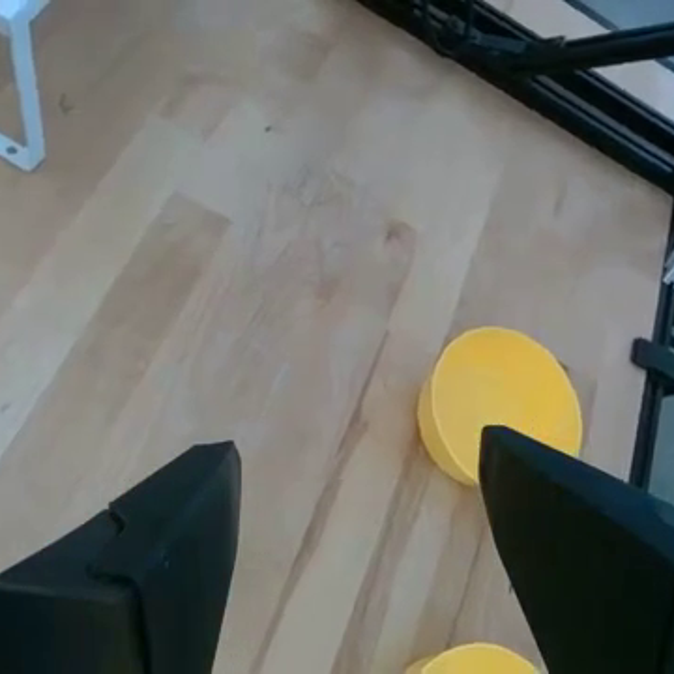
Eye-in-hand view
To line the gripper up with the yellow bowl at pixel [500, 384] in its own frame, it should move 6 in to the right and 5 in down.
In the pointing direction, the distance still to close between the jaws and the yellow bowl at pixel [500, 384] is 13 in.
